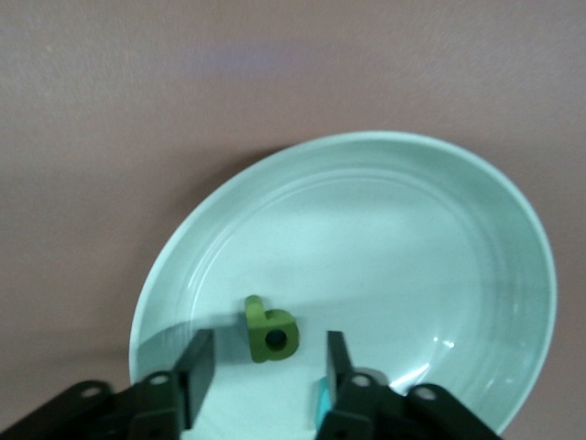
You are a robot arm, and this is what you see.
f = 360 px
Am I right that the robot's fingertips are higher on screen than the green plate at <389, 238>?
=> no
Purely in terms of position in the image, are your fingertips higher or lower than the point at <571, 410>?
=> higher
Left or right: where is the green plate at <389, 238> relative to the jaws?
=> right
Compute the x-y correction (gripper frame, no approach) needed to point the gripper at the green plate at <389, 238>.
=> 5.6 cm to the right; 5.0 cm up
